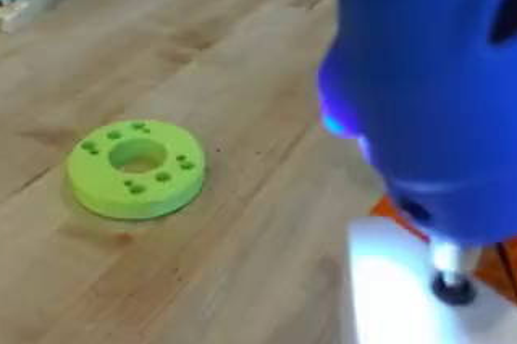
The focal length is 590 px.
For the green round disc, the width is 9 cm.
